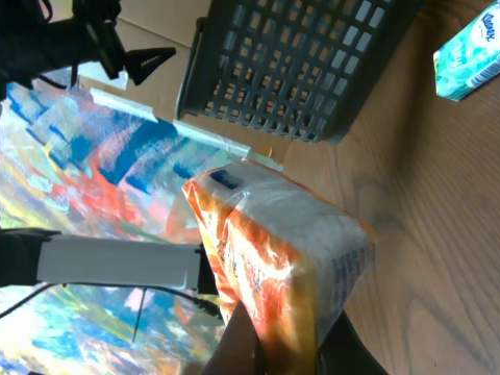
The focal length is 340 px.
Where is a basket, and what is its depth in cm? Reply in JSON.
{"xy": [291, 56], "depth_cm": 49.8}
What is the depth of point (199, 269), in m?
0.453
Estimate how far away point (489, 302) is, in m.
0.224
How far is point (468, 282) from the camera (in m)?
0.245
